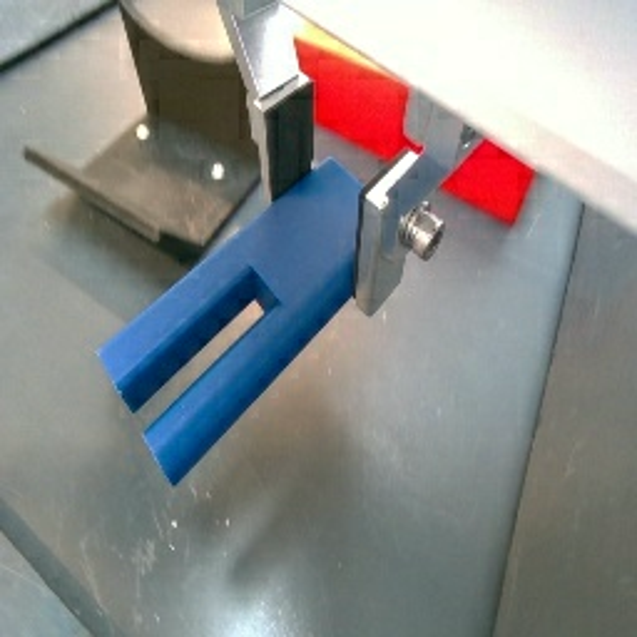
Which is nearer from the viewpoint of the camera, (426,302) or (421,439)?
(421,439)

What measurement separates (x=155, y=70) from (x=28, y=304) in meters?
0.155

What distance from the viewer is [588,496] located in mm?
151

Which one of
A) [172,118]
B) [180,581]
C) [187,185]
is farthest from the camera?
[172,118]

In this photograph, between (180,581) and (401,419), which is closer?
(180,581)

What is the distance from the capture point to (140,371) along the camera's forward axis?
0.380ft

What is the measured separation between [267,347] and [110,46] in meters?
0.399

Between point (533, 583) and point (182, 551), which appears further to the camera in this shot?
point (182, 551)

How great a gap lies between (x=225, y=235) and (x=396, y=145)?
0.441ft

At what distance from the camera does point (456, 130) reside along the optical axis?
0.096 meters

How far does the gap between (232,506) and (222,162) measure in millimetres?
189

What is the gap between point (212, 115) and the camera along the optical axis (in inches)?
11.18

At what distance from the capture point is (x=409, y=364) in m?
0.214

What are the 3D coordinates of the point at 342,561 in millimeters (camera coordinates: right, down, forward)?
(13, 79, 168)

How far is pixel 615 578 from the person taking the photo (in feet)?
0.426

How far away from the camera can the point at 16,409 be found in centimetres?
20.4

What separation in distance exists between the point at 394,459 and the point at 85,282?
0.204m

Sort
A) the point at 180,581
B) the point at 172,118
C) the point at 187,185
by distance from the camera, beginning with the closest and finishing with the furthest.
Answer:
1. the point at 180,581
2. the point at 187,185
3. the point at 172,118

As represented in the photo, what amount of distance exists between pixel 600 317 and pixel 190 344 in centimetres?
20.1

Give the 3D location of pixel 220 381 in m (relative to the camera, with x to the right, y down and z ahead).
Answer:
(-0.027, 0.014, 0.113)

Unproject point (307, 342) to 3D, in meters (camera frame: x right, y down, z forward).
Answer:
(-0.001, 0.006, 0.127)

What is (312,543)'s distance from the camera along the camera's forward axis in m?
0.171

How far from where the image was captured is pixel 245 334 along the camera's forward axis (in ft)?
0.401
